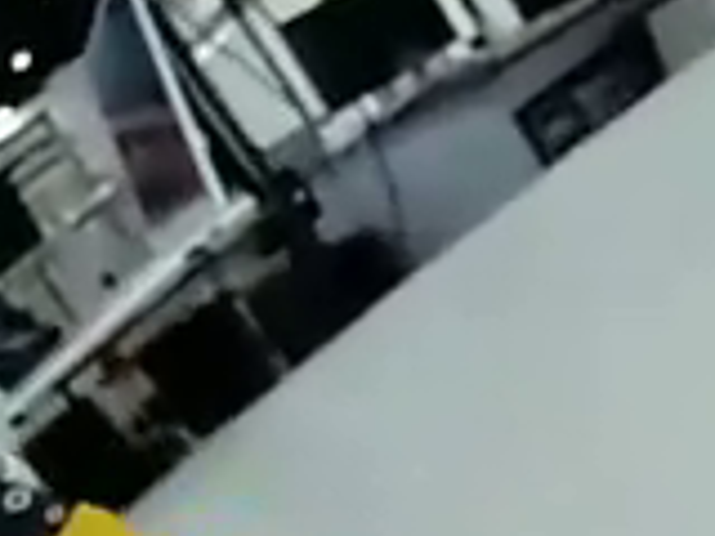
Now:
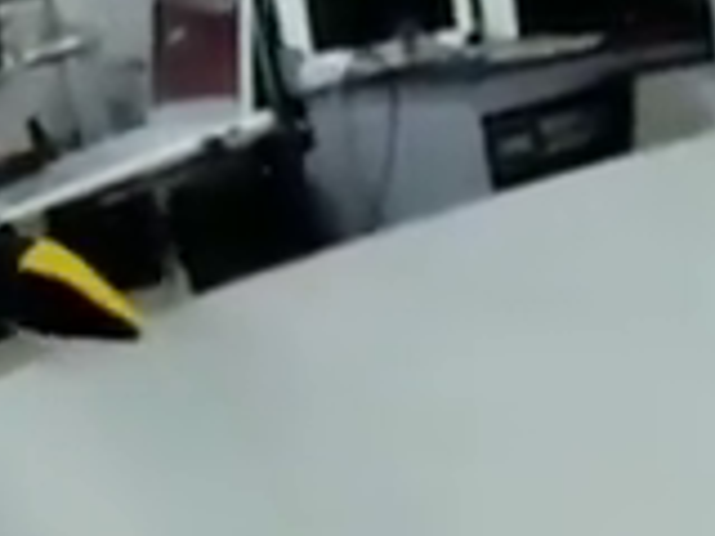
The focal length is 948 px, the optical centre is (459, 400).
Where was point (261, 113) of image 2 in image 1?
[240, 203]
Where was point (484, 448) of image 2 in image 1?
[542, 533]
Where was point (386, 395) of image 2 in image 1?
[427, 491]
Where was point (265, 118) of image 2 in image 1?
[247, 205]
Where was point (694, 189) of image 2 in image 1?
out of view
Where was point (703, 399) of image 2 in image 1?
out of view
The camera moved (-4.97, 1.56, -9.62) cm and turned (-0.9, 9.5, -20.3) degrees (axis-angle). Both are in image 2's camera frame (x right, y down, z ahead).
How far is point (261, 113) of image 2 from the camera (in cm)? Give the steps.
Same point in image 1: (240, 203)
Lens distortion: too large to triangulate
Depth ≈ 74.4 cm
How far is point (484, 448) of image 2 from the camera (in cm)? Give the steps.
Same point in image 1: (542, 533)
Lens distortion: small
Without the rotation = (542, 533) rotated by (0.9, -9.5, 20.3) degrees = (339, 511)
Disparity in x = 339 - 484 = -145 px
Pixels from centre = 339 - 459 = -120 px
Depth = (focal length × move right - pixels from centre × move ahead) / disparity = (948 × (-4.97) - (-120) × (-9.62)) / (-145) = (-4711.56 - 1154.4) / (-145) = -5865.96 / (-145) = 40.5 cm
